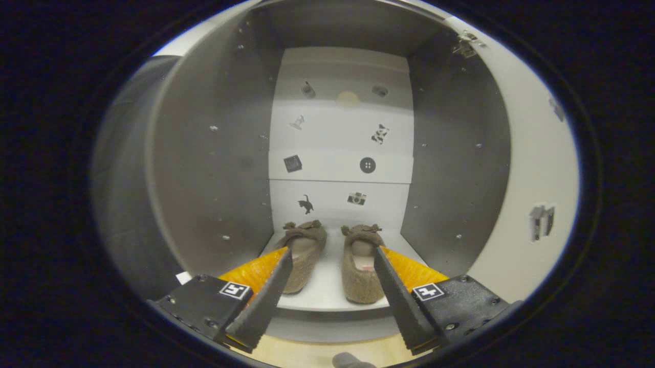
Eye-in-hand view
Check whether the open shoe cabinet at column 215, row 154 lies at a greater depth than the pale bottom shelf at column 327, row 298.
no

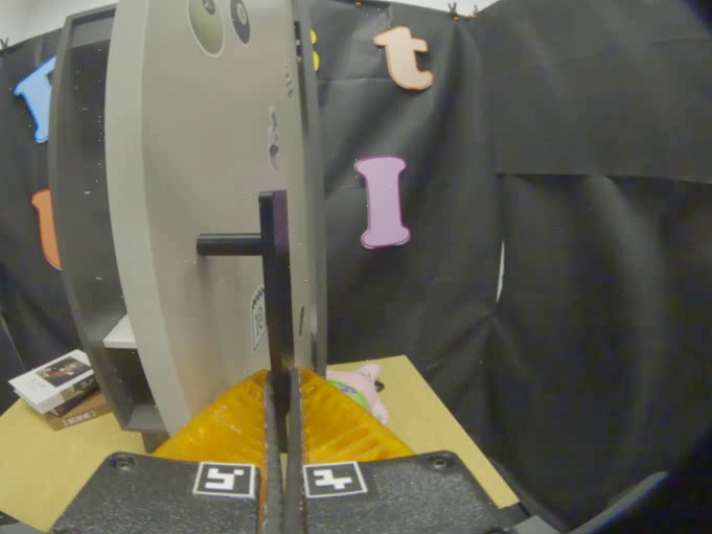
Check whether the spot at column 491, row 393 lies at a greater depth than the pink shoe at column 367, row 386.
yes

